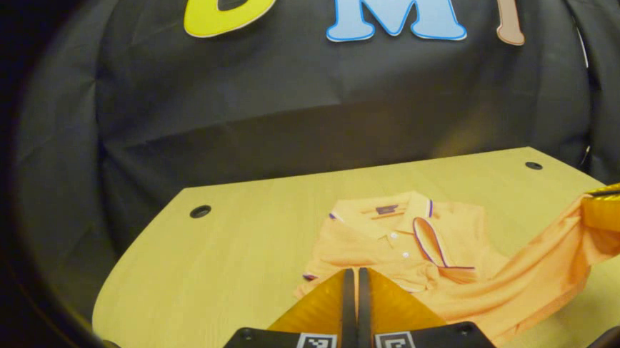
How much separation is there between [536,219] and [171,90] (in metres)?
1.003

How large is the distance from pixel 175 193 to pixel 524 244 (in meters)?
0.978

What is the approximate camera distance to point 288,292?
27.9 cm

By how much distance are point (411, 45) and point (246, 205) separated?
61.1 centimetres

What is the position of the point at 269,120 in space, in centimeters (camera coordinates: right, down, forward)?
(-11.1, -15.8, 58.8)

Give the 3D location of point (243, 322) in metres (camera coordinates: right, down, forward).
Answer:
(-0.101, 0.221, 0.234)

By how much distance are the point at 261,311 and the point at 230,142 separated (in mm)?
510

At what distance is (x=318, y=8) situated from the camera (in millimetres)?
446

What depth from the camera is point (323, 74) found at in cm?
52.0

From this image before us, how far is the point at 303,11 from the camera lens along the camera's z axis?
1.487 feet

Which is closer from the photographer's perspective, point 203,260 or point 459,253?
point 459,253

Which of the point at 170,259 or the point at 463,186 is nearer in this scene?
the point at 170,259

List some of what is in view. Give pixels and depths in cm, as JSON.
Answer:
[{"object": "orange knit polo shirt", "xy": [468, 271], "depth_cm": 20.5}, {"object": "pale wooden desk", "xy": [211, 264], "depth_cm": 35.2}]

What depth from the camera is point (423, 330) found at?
6.0 centimetres

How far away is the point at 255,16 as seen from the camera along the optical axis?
0.474m

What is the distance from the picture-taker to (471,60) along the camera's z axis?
0.442m

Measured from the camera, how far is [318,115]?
56.7 cm
